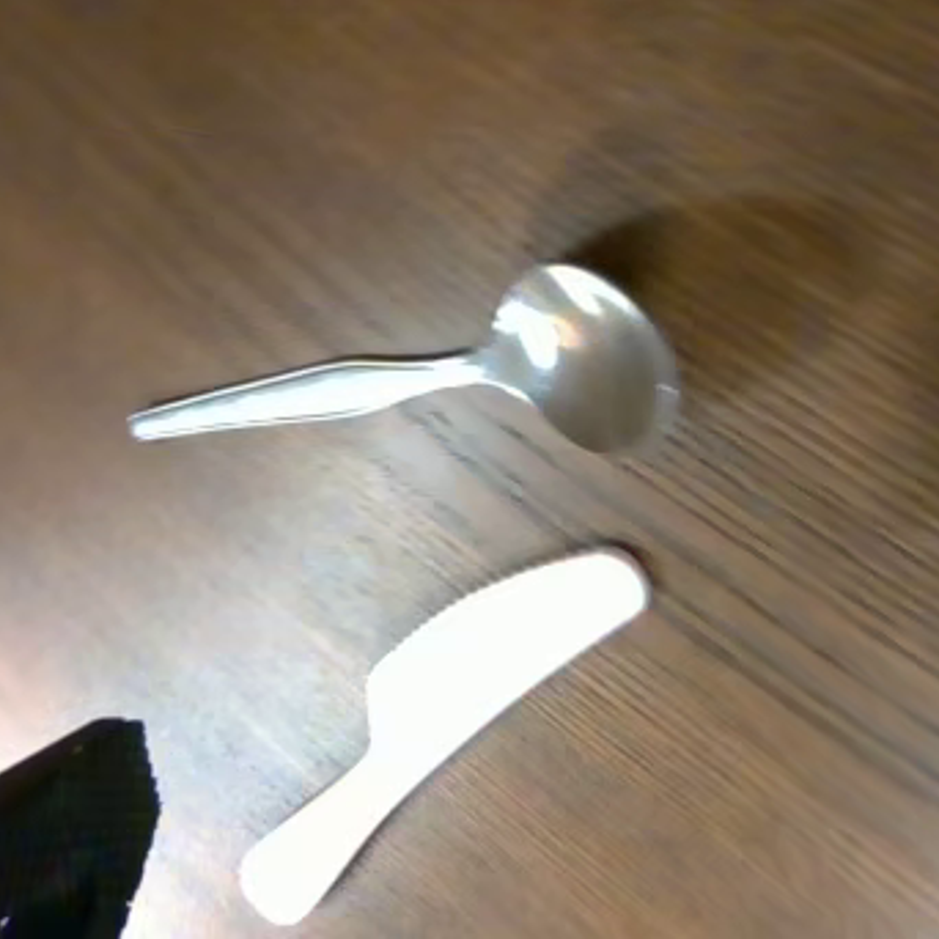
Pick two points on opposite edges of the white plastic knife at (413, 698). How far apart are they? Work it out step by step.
True size ≈ 2.3 cm
Edge pixels: (380, 661), (457, 747)
Size in pixels = √((457 - 380)² + (747 - 661)²) = 115 px
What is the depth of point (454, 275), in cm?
13.8
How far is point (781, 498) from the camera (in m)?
0.123
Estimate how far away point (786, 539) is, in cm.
12.5
